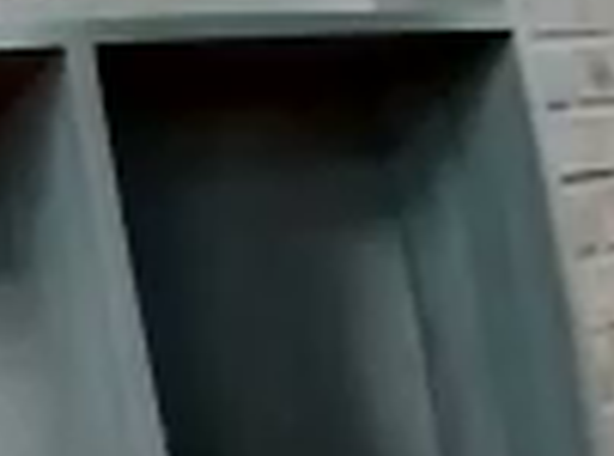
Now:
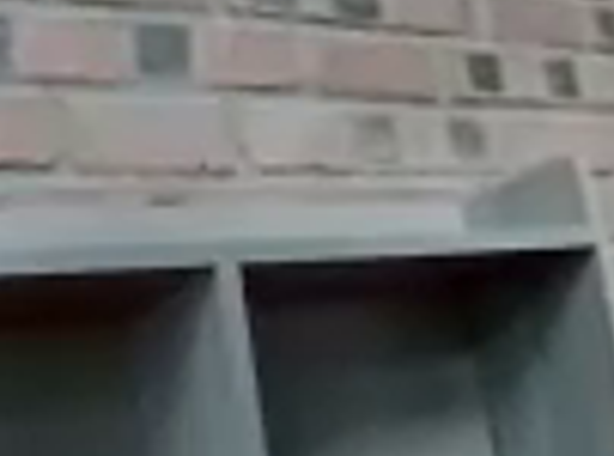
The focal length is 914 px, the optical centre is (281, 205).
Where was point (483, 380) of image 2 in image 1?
[390, 183]
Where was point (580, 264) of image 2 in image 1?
[497, 57]
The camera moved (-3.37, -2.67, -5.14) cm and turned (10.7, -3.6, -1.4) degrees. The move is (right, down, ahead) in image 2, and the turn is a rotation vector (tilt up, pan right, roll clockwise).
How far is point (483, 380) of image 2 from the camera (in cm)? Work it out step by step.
Same point in image 1: (390, 183)
Lens distortion: small
Without the rotation = (390, 183) rotated by (-10.7, 3.6, 1.4) degrees = (449, 359)
Disparity in x = 449 - 483 = -34 px
Pixels from centre = 449 - 281 = 168 px
Depth = (focal length · move right - pixels from centre · move ahead) / disparity = (914 · (-3.37) - 168 · (-5.14)) / (-34) = (-3080.18 - (-863.52)) / (-34) = -2216.66 / (-34) = 65.2 cm
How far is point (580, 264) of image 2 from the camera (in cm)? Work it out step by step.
Same point in image 1: (497, 57)
Lens distortion: too large to triangulate
Depth ≈ 55.8 cm
